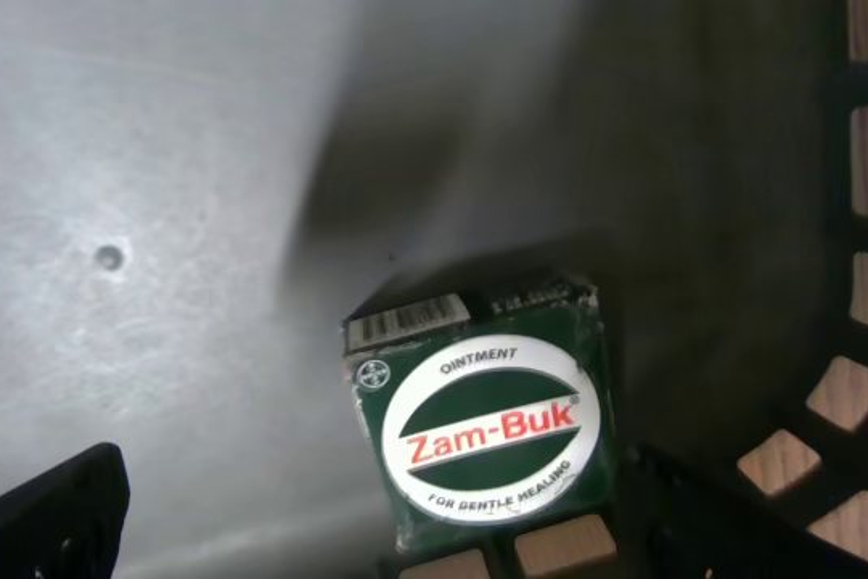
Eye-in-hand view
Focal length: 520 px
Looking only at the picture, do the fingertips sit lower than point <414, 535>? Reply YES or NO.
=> NO.
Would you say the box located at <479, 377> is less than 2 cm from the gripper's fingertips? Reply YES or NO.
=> NO.
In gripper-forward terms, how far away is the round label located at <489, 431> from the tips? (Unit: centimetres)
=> 3.3
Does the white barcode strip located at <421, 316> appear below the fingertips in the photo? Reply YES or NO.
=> NO.
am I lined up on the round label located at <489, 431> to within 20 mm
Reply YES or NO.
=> NO.
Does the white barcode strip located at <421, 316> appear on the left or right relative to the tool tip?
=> right
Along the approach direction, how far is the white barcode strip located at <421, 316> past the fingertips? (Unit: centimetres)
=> 4.6
